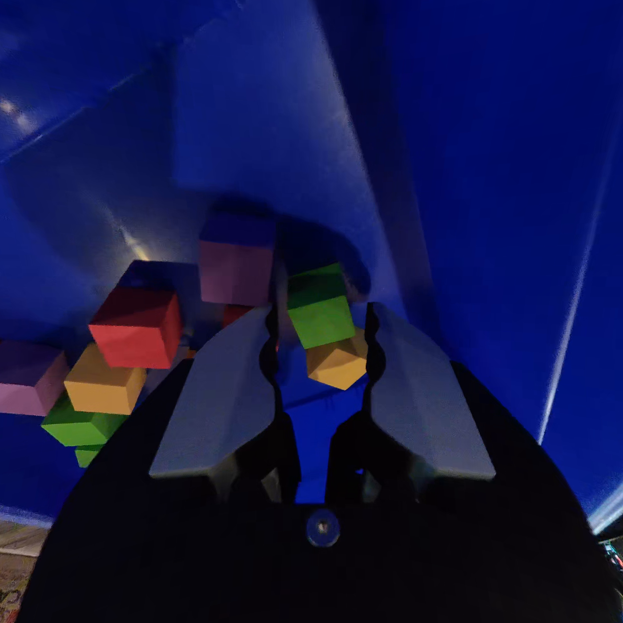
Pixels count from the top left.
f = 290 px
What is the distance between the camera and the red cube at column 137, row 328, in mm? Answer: 118 millimeters
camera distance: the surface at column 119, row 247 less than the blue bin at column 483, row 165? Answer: no
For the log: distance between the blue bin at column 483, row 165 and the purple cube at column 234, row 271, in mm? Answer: 80 millimeters
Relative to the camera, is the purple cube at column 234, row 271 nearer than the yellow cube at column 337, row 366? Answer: yes
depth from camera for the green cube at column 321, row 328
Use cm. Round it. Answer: 12 centimeters
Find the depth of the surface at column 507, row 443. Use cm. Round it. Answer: 7 centimeters
